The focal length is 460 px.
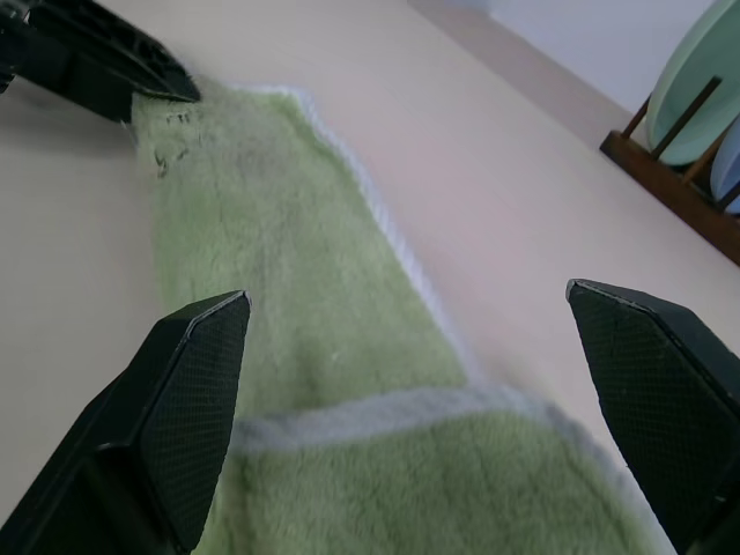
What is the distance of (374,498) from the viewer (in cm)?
11.2

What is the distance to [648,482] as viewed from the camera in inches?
2.96

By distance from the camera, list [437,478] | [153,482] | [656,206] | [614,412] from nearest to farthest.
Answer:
[153,482] → [614,412] → [437,478] → [656,206]

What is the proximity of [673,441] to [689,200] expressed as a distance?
14.81 inches

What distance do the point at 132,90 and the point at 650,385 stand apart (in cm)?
21.8

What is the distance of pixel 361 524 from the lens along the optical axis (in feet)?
0.353

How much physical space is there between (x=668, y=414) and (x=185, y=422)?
0.244 feet

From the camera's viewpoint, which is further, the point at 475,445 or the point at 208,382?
the point at 475,445

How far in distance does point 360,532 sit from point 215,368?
5.6 centimetres

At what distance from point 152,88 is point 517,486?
20.8 centimetres

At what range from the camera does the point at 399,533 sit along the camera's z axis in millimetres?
107

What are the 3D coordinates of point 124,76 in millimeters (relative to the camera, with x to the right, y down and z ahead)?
(-102, -85, 192)

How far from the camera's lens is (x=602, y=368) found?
91 mm

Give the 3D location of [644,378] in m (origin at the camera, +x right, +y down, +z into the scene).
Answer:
(0.047, 0.017, 0.076)

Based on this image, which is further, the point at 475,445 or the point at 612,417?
the point at 475,445

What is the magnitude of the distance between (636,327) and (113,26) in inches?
8.75

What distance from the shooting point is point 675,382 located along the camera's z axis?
0.224 ft

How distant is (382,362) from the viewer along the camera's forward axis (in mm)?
151

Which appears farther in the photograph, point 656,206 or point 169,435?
point 656,206

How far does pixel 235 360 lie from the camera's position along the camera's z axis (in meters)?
0.094

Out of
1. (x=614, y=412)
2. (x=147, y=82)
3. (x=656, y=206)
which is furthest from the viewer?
(x=656, y=206)

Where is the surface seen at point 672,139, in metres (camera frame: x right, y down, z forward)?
(0.261, -0.116, 0.380)

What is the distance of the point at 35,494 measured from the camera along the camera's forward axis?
0.053 m
